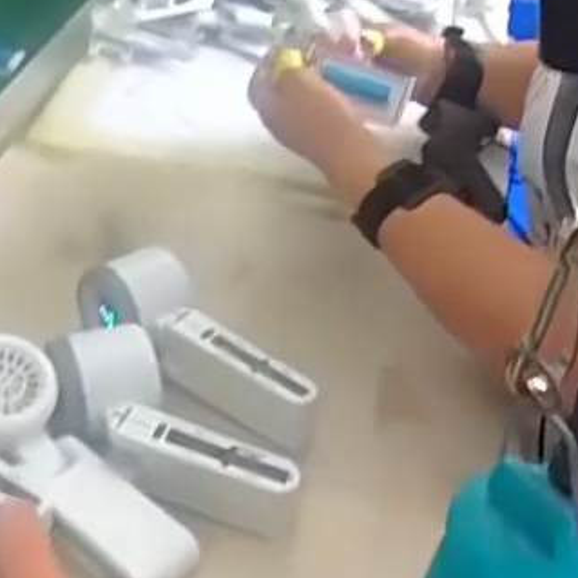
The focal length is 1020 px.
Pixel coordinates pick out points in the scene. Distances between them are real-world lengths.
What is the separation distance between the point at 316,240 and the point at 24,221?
210 millimetres

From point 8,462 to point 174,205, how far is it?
0.298 meters

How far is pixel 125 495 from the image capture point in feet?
1.686

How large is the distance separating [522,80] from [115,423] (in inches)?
20.14

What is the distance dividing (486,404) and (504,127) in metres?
0.334

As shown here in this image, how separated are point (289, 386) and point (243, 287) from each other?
184 mm

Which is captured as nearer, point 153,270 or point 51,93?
point 153,270

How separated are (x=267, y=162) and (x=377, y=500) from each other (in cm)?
33.3

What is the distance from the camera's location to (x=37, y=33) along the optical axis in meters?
1.609

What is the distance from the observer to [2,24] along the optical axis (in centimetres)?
158.7

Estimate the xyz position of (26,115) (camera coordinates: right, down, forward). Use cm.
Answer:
(-21.4, -14.3, 83.9)

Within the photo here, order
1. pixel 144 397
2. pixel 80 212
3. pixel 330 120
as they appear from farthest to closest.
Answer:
pixel 80 212
pixel 330 120
pixel 144 397

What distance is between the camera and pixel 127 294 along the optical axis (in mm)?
602

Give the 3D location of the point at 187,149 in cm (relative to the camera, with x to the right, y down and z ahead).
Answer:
(-8.0, -11.1, 81.2)

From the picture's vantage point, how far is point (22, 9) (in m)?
1.584

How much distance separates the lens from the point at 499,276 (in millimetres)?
620

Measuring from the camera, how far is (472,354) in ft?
2.073

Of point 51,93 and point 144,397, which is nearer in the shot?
point 144,397

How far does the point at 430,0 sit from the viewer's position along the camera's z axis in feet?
3.793

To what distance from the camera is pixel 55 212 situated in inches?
29.37

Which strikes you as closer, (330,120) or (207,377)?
(207,377)

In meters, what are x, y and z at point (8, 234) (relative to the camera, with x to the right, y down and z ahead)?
(-0.197, -0.039, 0.727)

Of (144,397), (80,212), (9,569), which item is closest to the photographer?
(9,569)
